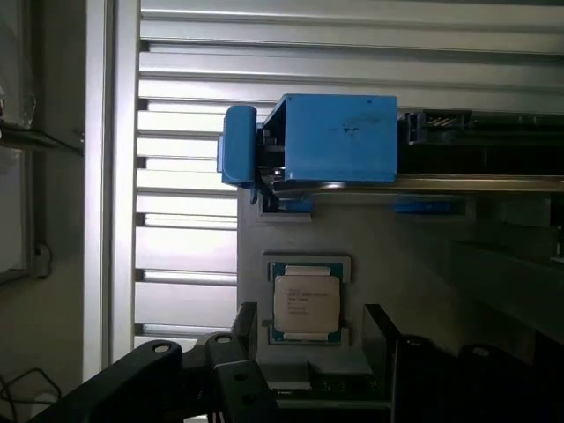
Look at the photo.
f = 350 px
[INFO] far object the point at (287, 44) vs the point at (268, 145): The point at (287, 44).
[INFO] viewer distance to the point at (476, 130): 0.084 m.
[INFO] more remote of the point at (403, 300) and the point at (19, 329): The point at (19, 329).
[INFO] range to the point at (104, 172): 0.240 m.
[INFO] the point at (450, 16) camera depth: 0.231 m.
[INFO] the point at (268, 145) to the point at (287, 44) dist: 0.179 m.
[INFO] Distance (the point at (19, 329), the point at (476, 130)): 1.397 m.
